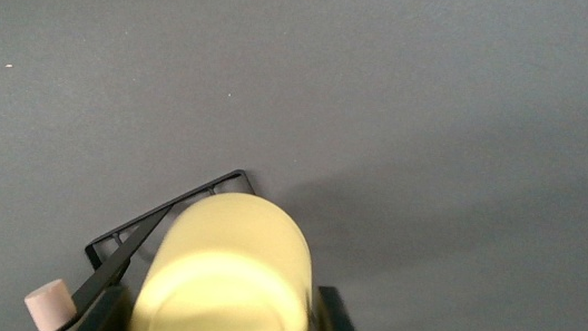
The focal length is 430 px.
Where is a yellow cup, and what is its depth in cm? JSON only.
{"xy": [222, 309], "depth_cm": 12.8}
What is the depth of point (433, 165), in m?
0.311
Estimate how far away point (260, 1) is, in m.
0.303
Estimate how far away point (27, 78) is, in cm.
31.4
